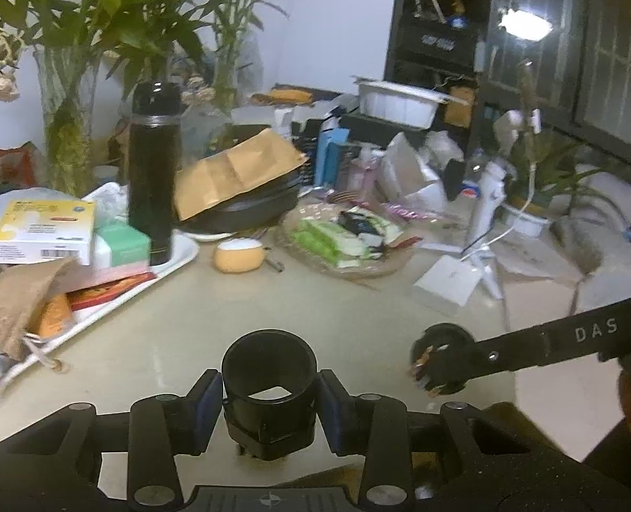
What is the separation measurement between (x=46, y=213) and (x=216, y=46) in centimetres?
62.8

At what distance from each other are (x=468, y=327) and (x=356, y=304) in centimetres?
16.0

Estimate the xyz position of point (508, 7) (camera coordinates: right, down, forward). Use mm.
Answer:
(1147, -1443, 1721)

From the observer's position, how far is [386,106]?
94.6 centimetres

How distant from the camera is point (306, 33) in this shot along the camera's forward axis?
55.71 inches

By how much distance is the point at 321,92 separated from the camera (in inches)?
57.60

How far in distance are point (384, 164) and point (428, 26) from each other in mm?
809

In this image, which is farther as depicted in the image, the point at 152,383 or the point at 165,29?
the point at 165,29

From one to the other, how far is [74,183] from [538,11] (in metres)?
2.445

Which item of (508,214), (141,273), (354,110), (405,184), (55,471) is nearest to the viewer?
(55,471)

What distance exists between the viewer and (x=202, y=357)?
0.364m

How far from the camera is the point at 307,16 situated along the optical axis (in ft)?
4.524

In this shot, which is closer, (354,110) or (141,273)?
(141,273)

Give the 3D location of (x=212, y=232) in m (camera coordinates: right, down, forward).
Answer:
(-0.154, -0.037, 0.580)

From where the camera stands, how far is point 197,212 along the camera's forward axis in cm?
52.7

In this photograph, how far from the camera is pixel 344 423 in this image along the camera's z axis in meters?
0.103

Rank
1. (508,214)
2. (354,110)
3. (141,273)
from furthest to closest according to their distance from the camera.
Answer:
(508,214), (354,110), (141,273)

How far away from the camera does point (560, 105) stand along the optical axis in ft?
5.993

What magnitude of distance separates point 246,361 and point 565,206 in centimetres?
210.6

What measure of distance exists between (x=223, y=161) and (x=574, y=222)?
1.792 meters

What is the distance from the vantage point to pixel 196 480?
0.241 metres

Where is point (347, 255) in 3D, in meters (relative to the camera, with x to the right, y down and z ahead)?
(0.045, -0.001, 0.552)

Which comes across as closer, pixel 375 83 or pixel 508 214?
pixel 375 83
